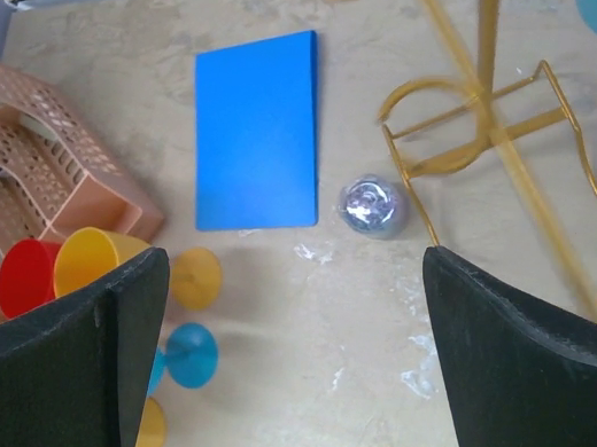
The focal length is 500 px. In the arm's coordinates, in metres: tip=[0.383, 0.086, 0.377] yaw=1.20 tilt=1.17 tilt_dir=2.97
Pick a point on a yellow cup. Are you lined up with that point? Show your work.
Yellow cup: at (97, 250)
Where the gripper would land if lowered straight down: (466, 300)
Offset right in the image: about -0.325 m
Offset up in the image: about 0.050 m
Image right, in the arm's axes = (cos(yaw), sin(yaw)) = (cos(1.20), sin(1.20)) = (0.362, 0.932)
Image up, in the arm's axes = (-sin(yaw), cos(yaw)) = (-0.932, 0.362)
Move = offset right * image right + offset up * image up = -0.325 * (0.362, 0.932) + 0.050 * (-0.932, 0.362) = (-0.164, -0.285) m
New position = tip + move = (0.383, 0.086) + (-0.164, -0.285) = (0.219, -0.199) m
Length of the move = sqrt((-0.164)^2 + (-0.285)^2) = 0.329 m
Lined up (within 0.02 m)? 0.329 >= 0.02, so no
